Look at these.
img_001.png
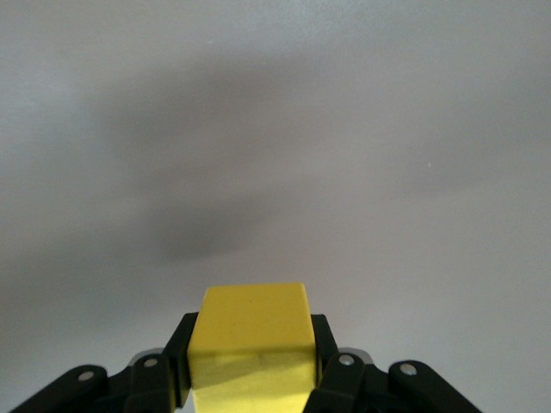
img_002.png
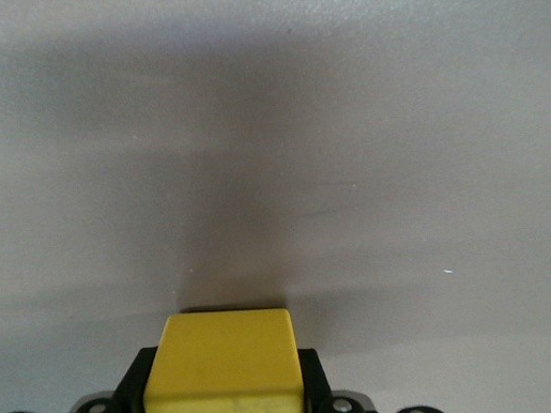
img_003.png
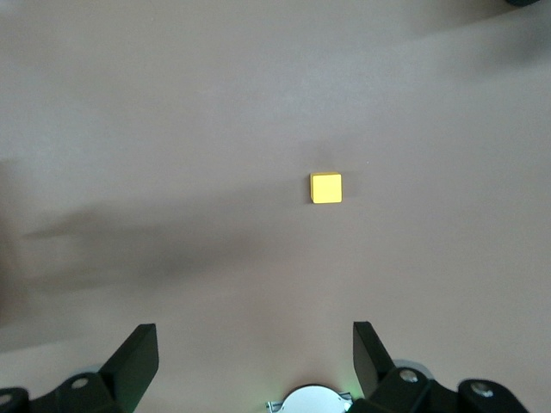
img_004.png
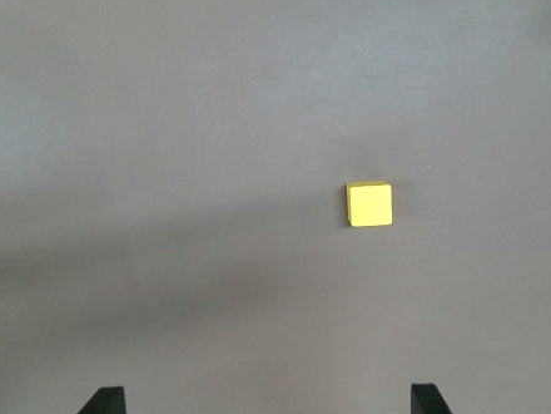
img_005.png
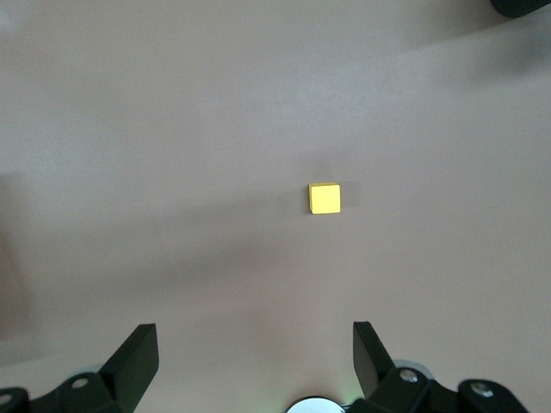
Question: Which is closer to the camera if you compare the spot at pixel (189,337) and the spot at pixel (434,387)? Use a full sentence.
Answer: Of the spot at pixel (189,337) and the spot at pixel (434,387), nearest the camera position is the spot at pixel (434,387).

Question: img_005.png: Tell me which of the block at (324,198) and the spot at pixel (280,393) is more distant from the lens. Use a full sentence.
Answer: Between the block at (324,198) and the spot at pixel (280,393), the object deeper in the scene is the spot at pixel (280,393).

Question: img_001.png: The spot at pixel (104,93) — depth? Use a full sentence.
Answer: The estimated depth of the spot at pixel (104,93) from the camera is 28.4cm.

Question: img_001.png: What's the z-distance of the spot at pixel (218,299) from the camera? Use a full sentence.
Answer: The spot at pixel (218,299) has a depth from the camera of 15.4cm.

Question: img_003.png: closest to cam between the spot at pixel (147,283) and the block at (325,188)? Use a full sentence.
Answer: Comparing how far the spot at pixel (147,283) and the block at (325,188) are from the camera, the nearer is the block at (325,188).

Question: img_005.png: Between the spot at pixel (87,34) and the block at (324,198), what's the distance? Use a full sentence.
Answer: Going straight from the spot at pixel (87,34) to the block at (324,198) covers 50.8cm.

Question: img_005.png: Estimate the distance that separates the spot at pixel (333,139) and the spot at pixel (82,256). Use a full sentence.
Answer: distance from the spot at pixel (333,139) to the spot at pixel (82,256) is roughly 54.6cm

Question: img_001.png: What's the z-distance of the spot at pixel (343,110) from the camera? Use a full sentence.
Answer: By my estimate, the spot at pixel (343,110) is 29.4cm from the camera.

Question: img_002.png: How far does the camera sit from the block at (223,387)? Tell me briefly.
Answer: Measured from the camera, the block at (223,387) is 12.4cm away.

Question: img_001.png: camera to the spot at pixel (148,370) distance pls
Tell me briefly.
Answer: The camera depth at the spot at pixel (148,370) is 10.9cm.

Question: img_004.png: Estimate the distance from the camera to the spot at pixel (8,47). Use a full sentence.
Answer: From the lens, the spot at pixel (8,47) is about 62.6cm away.

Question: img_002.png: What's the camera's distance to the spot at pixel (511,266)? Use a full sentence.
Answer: The spot at pixel (511,266) lies at roughly 15.9cm from the camera.

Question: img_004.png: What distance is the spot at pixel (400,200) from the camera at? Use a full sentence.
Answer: Seen from the camera, the spot at pixel (400,200) lies at a depth of 62.5cm.

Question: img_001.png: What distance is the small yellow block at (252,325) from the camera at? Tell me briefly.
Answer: The small yellow block at (252,325) sits 13.5cm from the camera.

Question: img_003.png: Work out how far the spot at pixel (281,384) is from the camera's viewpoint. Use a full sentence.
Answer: The camera sees the spot at pixel (281,384) at a depth of 72.8cm.

